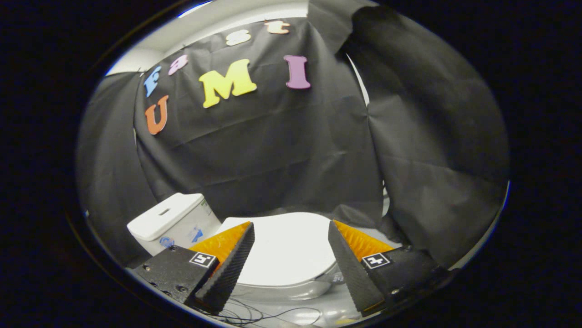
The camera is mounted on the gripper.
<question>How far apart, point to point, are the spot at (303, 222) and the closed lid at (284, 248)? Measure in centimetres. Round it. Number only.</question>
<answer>12</answer>
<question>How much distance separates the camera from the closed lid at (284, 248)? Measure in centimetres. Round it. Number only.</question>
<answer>34</answer>
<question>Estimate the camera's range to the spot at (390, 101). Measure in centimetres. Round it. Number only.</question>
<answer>52</answer>
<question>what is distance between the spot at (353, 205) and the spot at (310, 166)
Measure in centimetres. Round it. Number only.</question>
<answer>46</answer>
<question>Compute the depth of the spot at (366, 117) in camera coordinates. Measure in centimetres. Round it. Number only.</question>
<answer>77</answer>
